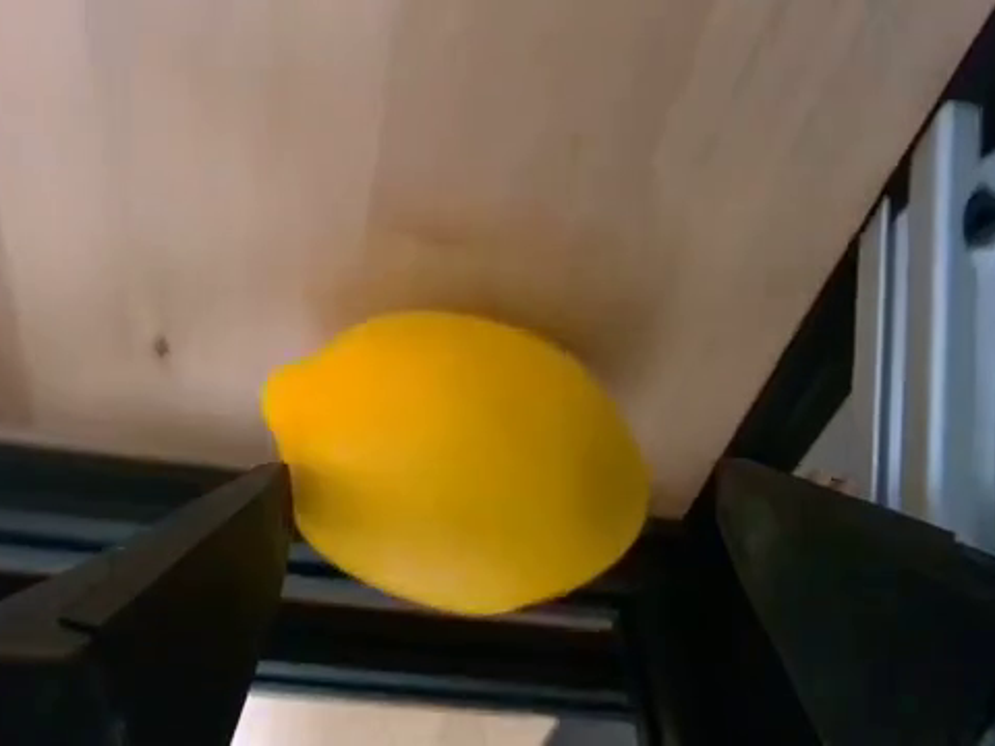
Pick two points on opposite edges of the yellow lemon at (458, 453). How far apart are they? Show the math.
Actual size ≈ 5.5 cm
Edge pixels: (415, 314), (507, 611)
Apparent size = √((507 - 415)² + (611 - 314)²) = 311 px
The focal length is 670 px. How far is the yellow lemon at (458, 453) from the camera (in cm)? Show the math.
Distance from the camera = focal length · actual size / apparent size = 670 · 5.5 / 311 = 11.8 cm
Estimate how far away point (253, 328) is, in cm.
14.1
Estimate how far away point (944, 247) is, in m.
0.11
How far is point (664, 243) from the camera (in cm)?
12.8
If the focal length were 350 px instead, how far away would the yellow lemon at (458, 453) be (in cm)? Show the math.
Distance from the camera = focal length · actual size / apparent size = 350 · 5.5 / 311 = 6.2 cm
